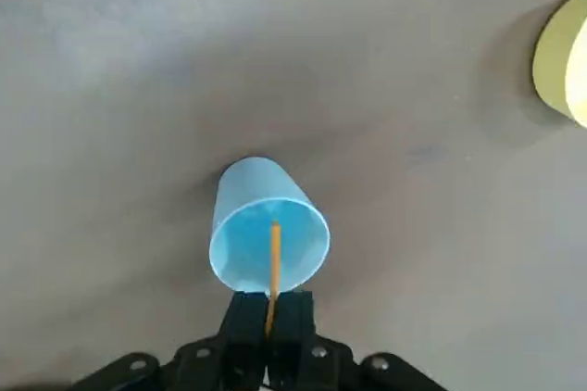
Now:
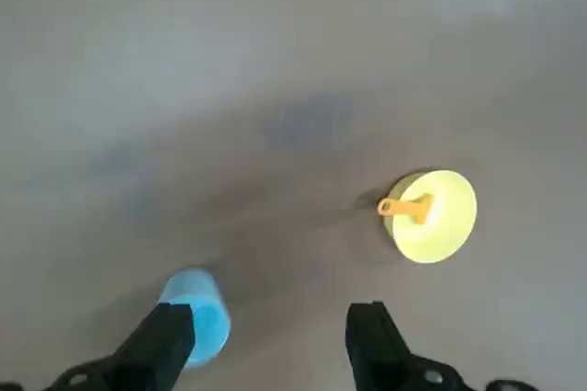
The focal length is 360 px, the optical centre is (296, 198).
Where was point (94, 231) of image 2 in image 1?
[108, 97]
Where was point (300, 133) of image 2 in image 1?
out of view
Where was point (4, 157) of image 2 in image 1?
out of view
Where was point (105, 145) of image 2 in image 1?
out of view
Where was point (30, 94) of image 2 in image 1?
out of view
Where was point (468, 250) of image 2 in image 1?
out of view
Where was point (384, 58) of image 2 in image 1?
out of view
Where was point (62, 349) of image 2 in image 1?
[94, 272]
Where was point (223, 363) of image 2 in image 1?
[303, 284]
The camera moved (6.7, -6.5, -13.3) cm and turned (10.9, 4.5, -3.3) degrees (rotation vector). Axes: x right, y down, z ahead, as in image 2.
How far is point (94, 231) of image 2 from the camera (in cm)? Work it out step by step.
Match in image 1: (108, 97)
Lens distortion: small
Without the rotation = (108, 97) rotated by (-10.9, -4.5, 3.3) degrees = (83, 154)
Shift in y = 154 - 231 = -77 px
Pixels from centre = 154 - 198 = -44 px
Depth = (focal length * move down - pixels from centre * move ahead) / shift = (360 * (-6.5) - (-44) * (-13.3)) / (-77) = (-2340 - 585.2) / (-77) = -2925.2 / (-77) = 38.0 cm
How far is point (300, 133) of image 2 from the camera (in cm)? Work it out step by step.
Match in image 1: out of view, so can't triangulate
Depth by eye: about 40.8 cm
